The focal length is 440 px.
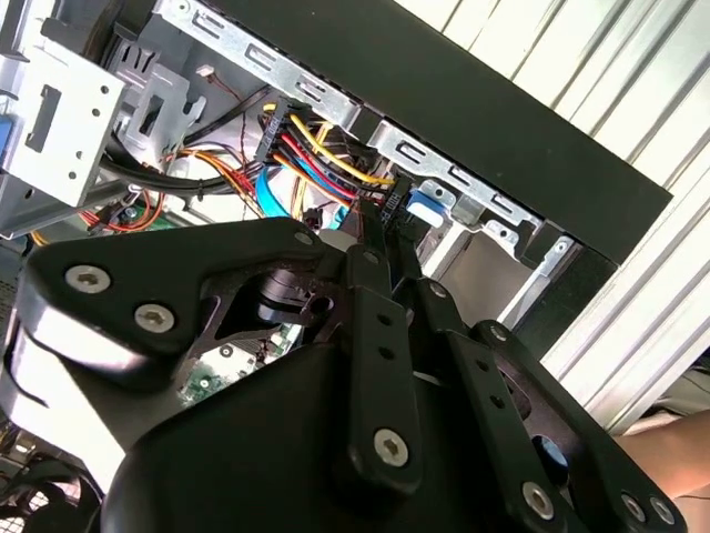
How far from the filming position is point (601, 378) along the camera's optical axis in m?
0.427

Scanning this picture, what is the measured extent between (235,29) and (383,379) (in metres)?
0.153

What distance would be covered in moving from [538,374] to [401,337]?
1.82 inches

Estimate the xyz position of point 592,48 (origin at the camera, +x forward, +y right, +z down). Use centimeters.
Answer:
(32.7, 18.1, -16.2)

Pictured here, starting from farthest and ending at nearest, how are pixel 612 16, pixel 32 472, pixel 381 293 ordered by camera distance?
pixel 32 472
pixel 612 16
pixel 381 293

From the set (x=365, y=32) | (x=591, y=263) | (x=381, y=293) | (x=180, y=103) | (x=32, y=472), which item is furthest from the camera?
(x=32, y=472)

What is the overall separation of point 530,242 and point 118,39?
8.05 inches

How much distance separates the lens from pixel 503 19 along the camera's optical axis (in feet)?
1.052

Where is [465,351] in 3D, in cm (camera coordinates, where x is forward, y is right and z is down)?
(9.6, 2.5, 1.9)

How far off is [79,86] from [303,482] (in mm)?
193

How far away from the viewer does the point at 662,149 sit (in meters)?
0.352

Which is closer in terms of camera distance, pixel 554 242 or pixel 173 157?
pixel 554 242

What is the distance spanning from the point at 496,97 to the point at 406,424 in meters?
0.146

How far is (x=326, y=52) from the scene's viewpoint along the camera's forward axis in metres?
0.167

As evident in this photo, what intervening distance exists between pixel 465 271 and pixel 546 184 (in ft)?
0.518

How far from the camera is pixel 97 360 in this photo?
0.212 ft

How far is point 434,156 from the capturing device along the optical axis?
18.4 centimetres

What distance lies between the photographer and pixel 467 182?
0.188m

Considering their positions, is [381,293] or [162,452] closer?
[162,452]

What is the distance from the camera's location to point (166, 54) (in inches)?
11.18

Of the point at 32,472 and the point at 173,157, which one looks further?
the point at 32,472

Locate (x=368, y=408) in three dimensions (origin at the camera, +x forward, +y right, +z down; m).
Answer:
(0.068, 0.002, 0.022)

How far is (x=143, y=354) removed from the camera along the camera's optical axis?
0.064 m
